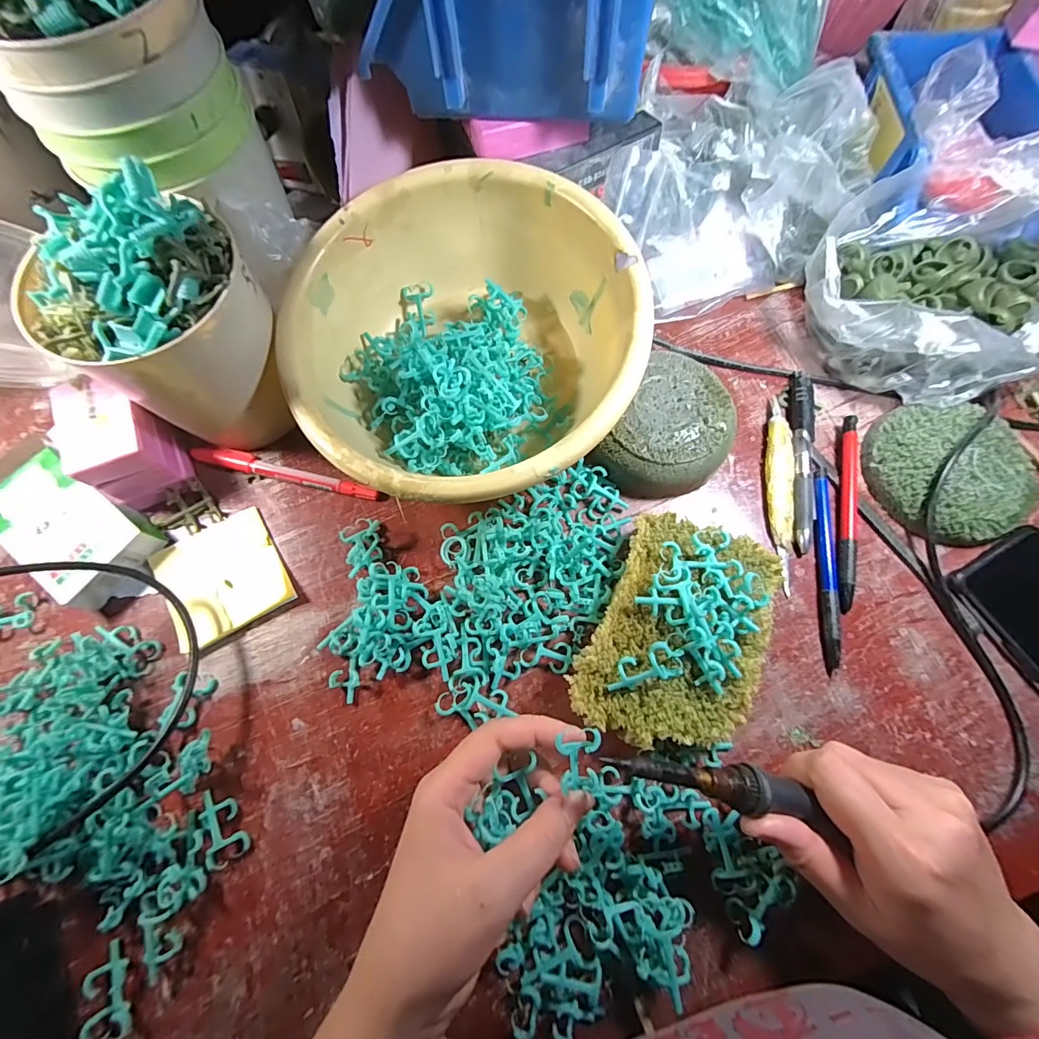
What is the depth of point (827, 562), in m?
0.305
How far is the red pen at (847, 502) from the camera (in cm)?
32.0
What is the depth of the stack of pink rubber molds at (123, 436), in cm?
31.3
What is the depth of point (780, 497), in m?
0.326
